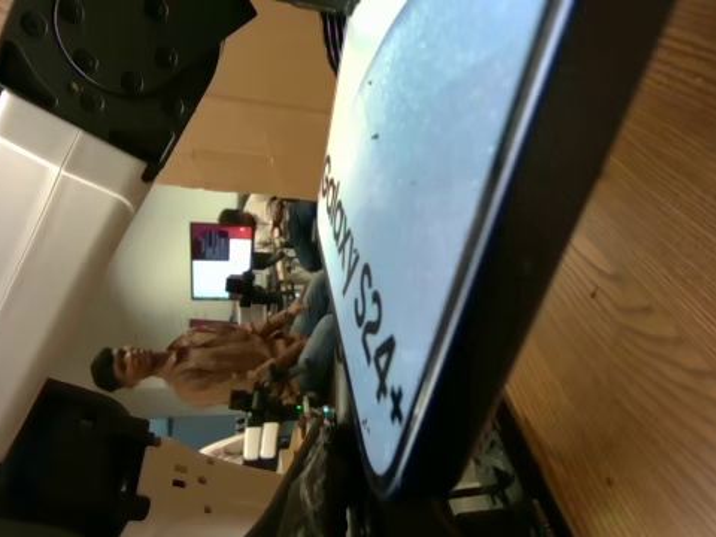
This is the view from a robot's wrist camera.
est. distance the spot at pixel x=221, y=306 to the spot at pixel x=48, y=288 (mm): 3340
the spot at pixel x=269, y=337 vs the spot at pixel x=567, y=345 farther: spot at pixel x=269, y=337
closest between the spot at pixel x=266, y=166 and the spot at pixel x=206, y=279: spot at pixel x=266, y=166
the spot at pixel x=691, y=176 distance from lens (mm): 310
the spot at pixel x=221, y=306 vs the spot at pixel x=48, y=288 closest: spot at pixel x=48, y=288
